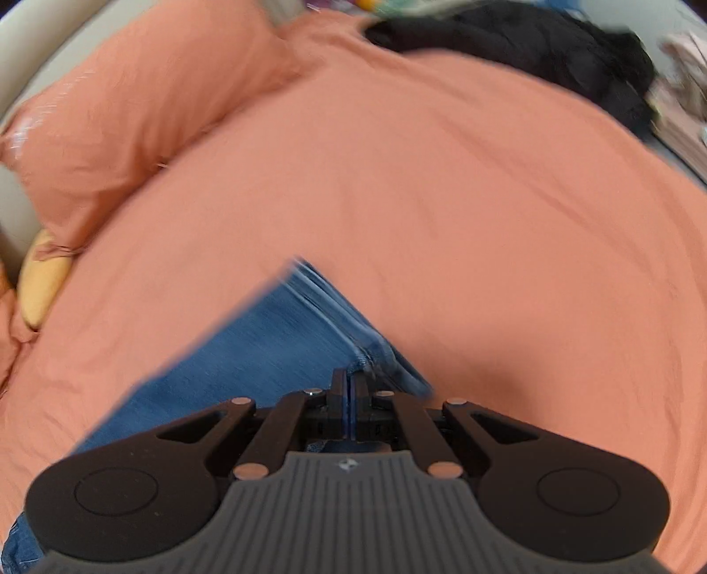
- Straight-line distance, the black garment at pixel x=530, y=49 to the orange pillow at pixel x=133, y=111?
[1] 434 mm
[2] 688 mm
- [2]
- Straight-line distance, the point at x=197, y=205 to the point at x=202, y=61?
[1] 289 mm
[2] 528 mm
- [1]
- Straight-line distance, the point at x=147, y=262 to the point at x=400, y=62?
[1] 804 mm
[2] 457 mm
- [2]
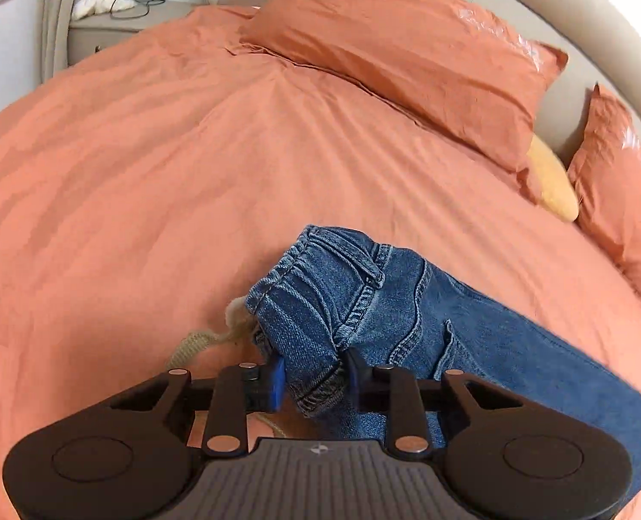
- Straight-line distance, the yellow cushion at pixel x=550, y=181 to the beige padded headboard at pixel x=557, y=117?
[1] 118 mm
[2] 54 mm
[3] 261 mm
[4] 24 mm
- [3]
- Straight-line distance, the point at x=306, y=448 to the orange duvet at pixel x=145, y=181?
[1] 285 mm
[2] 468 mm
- [1]
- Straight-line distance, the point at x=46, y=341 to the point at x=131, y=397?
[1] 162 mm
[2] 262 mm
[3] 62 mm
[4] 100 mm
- [1]
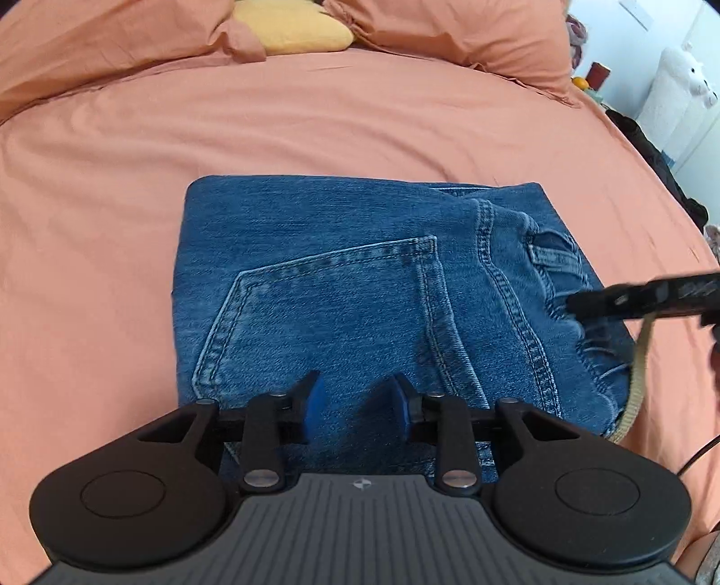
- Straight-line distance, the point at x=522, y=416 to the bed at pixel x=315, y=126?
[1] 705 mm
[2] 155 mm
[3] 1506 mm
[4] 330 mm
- [4]
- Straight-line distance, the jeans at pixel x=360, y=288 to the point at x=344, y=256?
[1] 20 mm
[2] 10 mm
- [1]
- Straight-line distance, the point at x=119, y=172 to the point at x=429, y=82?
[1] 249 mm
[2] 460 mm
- [2]
